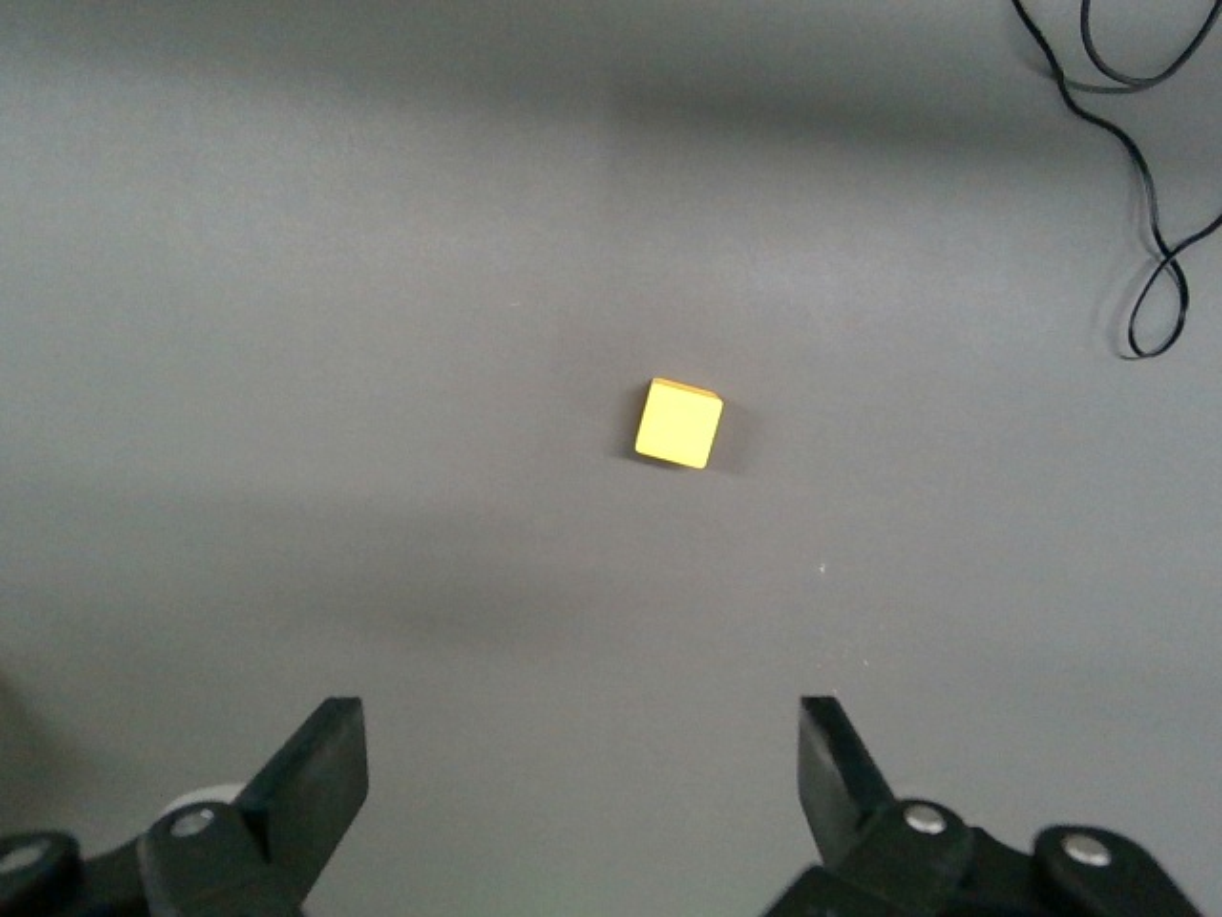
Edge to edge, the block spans 5.3 centimeters.
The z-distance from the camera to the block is 51.0 centimeters.
